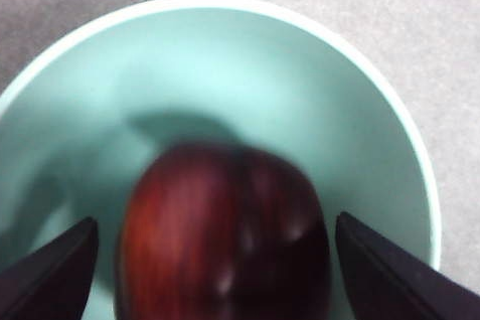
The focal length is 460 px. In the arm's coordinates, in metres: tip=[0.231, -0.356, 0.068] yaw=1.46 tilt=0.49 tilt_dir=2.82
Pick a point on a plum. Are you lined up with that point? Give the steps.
Plum: at (221, 260)
Going straight down, the gripper lands at: (222, 228)
Gap right in the picture ≈ -0.003 m
Gap up in the picture ≈ -0.004 m
Picture right, in the arm's axes = (cos(yaw), sin(yaw)) = (cos(1.46), sin(1.46)) = (0.111, 0.994)
Picture up, in the arm's axes = (-sin(yaw), cos(yaw)) = (-0.994, 0.111)
Move = gap right · picture right + gap up · picture up = -0.003 · (0.111, 0.994) + (-0.004) · (-0.994, 0.111) = (0.004, -0.003) m
New position = tip + move = (0.231, -0.356) + (0.004, -0.003) = (0.235, -0.359) m
Length of the move = √(0.004² + (-0.003)²) = 0.005 m
Lined up (within 0.02 m)? 0.005 < 0.02, so yes
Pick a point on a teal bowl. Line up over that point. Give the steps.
Teal bowl: at (190, 46)
Going straight down, the gripper lands at: (222, 228)
Gap right in the picture ≈ -0.008 m
Gap up in the picture ≈ 0.052 m
Picture right, in the arm's axes = (cos(yaw), sin(yaw)) = (cos(1.46), sin(1.46)) = (0.111, 0.994)
Picture up, in the arm's axes = (-sin(yaw), cos(yaw)) = (-0.994, 0.111)
Move = gap right · picture right + gap up · picture up = -0.008 · (0.111, 0.994) + 0.052 · (-0.994, 0.111) = (-0.053, -0.002) m
New position = tip + move = (0.231, -0.356) + (-0.053, -0.002) = (0.178, -0.358) m
Length of the move = √((-0.053)² + (-0.002)²) = 0.053 m
Lined up before moving (within 0.02 m)? 0.053 ≥ 0.02, so no
